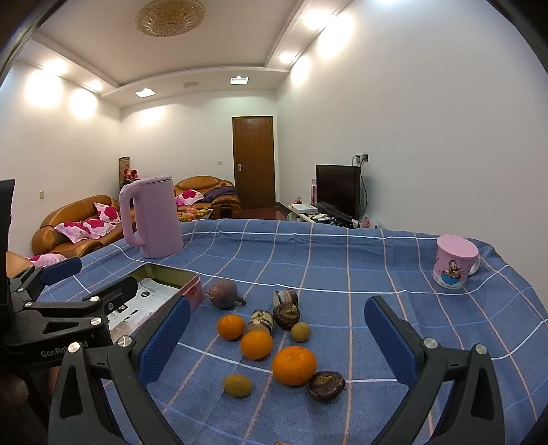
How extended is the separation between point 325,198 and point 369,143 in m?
0.794

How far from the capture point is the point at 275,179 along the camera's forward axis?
4637mm

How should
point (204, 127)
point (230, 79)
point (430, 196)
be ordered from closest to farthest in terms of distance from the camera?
point (430, 196) → point (230, 79) → point (204, 127)

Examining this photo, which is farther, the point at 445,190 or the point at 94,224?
the point at 94,224

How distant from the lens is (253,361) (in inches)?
8.33

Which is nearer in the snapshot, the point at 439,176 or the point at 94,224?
the point at 439,176

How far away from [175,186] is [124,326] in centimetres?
403.2

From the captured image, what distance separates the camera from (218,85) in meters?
3.616

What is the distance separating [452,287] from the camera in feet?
0.969

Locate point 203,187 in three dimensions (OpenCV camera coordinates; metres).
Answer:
(-1.366, -0.679, 3.902)

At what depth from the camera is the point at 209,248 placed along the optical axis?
550 mm

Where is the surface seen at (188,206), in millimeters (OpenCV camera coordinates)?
(-1397, -281, 3273)

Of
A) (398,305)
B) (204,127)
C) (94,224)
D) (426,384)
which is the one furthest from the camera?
(204,127)

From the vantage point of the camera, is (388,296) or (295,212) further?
(295,212)

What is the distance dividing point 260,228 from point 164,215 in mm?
267

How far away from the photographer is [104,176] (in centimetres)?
299.5

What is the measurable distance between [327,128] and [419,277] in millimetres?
2216

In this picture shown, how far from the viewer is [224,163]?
428.1cm

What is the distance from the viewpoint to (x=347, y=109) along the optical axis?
174.2 cm

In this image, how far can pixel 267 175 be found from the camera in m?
4.584

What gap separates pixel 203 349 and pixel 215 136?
449.8 centimetres

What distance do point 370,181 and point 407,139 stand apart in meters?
0.541

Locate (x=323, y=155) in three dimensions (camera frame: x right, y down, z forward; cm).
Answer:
(59.4, -81.4, 242.6)
